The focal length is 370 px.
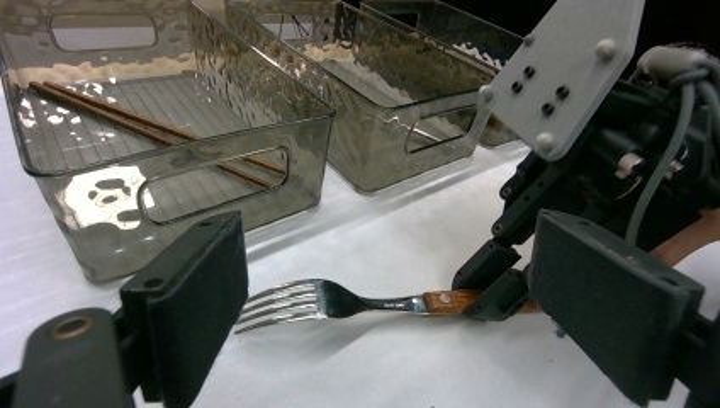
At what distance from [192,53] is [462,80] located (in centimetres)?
28.3

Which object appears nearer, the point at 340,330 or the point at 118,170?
the point at 118,170

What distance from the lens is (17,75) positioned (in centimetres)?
31.6

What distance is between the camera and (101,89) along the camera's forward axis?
1.138ft

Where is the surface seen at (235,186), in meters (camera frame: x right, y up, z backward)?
(-0.093, 0.014, -0.275)

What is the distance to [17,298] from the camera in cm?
18.3

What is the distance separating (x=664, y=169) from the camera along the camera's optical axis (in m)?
0.139

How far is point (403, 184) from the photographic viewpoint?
317 millimetres

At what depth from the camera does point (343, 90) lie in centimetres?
26.5

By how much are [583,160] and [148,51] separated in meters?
0.400

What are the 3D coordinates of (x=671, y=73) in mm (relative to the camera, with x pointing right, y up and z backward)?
(120, 50, -141)

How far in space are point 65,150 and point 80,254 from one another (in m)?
0.141

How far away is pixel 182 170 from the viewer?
0.604ft

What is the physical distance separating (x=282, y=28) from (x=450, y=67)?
0.727ft

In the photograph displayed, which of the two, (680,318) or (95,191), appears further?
(95,191)

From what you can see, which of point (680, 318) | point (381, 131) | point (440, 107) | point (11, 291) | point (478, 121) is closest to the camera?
point (680, 318)

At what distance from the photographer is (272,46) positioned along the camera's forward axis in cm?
32.8
